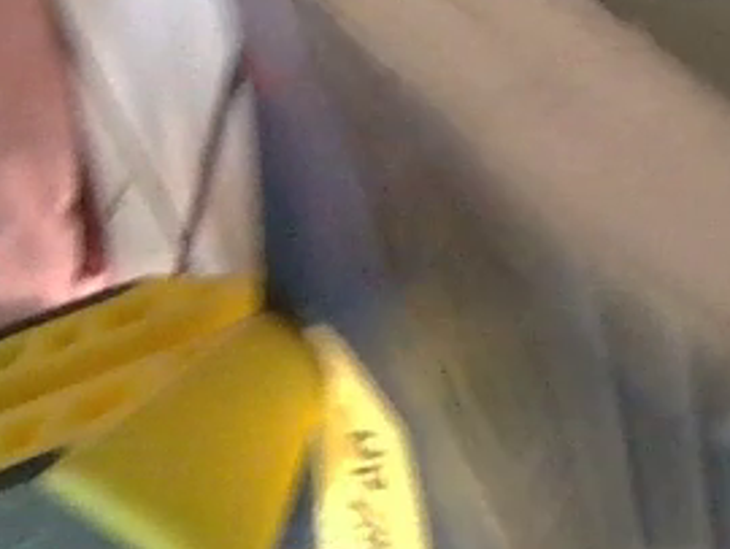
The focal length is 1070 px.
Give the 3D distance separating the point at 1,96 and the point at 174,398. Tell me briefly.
~140 millimetres

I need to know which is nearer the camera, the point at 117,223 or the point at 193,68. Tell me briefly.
The point at 193,68 is nearer the lens.

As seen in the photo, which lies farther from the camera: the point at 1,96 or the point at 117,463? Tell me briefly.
That's the point at 1,96.

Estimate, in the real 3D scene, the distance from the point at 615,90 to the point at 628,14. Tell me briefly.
22 millimetres

